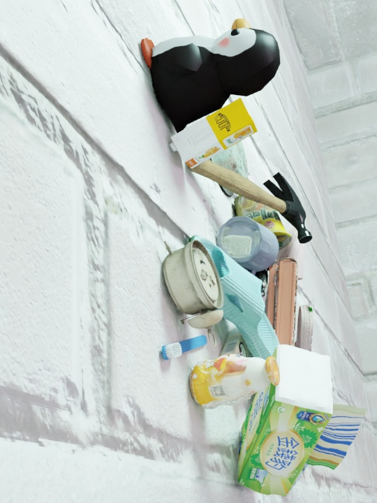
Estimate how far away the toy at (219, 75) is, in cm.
93.6
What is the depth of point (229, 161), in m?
1.188
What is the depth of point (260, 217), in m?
1.163
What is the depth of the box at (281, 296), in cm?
116.5
